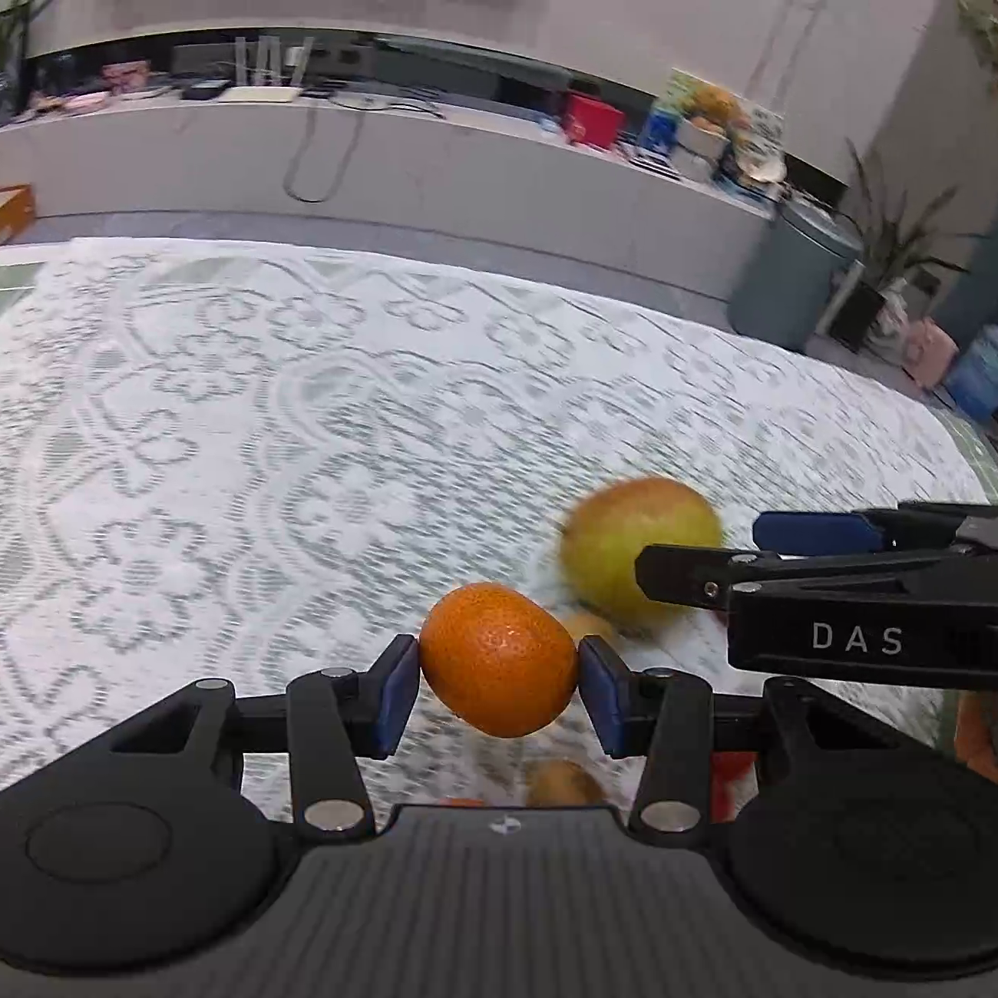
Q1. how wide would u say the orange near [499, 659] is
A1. 4.2 centimetres

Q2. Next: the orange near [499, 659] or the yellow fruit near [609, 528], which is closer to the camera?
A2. The orange

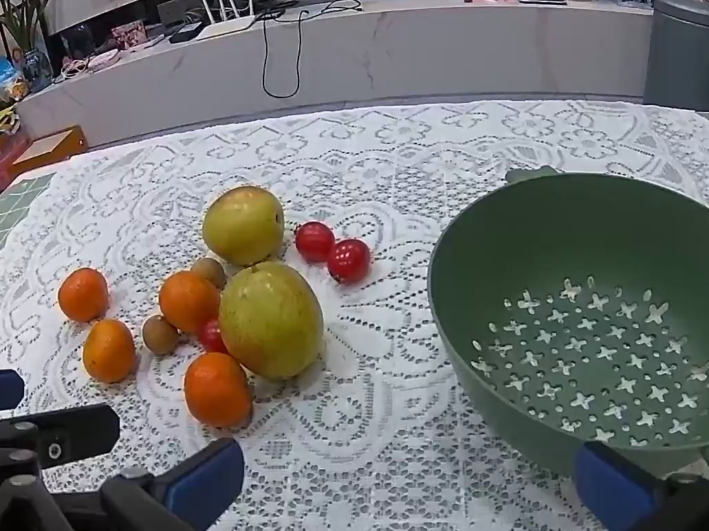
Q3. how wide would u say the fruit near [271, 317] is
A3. 6.1 centimetres

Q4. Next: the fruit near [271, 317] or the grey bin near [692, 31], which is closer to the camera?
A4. The fruit

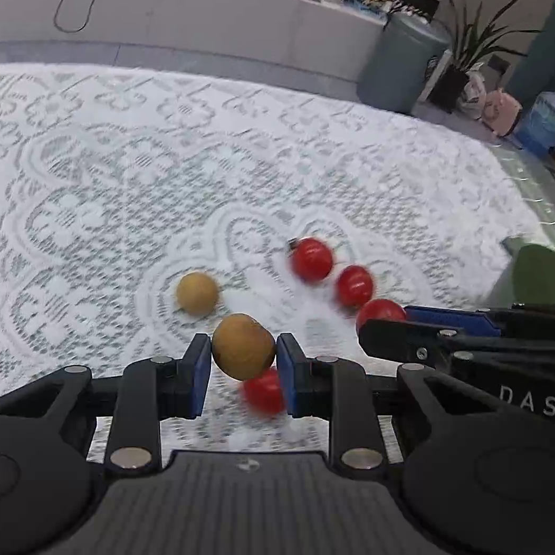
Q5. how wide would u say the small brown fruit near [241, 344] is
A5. 2.5 centimetres

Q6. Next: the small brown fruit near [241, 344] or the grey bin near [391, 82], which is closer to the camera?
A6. The small brown fruit

